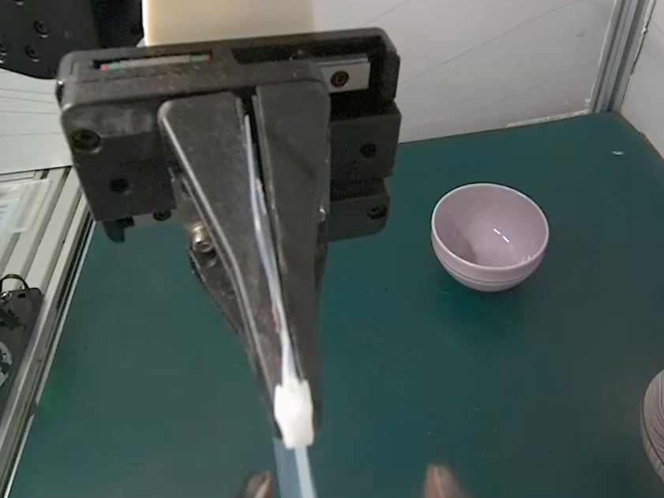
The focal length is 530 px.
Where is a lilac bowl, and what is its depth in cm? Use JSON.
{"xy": [488, 219], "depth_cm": 61.2}
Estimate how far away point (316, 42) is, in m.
0.158
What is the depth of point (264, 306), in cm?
11.3
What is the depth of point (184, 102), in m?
0.133
